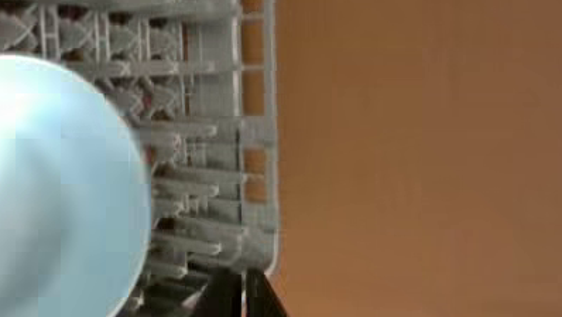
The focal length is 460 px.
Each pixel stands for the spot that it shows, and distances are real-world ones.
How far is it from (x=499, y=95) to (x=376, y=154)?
131 mm

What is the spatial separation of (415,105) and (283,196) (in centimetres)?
18.2

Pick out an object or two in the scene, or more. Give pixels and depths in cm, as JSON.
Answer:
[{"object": "pale blue bowl", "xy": [2, 222], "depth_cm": 25.6}]

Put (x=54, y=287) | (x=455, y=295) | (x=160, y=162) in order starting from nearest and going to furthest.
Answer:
(x=54, y=287) < (x=160, y=162) < (x=455, y=295)

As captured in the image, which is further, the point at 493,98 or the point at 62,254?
the point at 493,98

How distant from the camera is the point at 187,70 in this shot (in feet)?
1.396

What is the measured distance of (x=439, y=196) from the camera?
497 mm

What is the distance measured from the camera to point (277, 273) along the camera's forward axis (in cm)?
58.1

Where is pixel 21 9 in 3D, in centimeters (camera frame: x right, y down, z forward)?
(-17.7, -10.1, 29.0)

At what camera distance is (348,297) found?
0.559 m

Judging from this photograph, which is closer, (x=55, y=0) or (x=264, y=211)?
(x=55, y=0)

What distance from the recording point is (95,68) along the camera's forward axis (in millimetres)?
344

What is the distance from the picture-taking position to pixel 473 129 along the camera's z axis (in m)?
0.472

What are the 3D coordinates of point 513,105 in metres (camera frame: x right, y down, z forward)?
(0.220, -0.052, 0.455)

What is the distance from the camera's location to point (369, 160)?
1.678 ft

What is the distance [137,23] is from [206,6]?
78mm

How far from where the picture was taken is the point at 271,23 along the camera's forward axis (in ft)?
1.547

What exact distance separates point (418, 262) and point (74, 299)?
0.371 metres
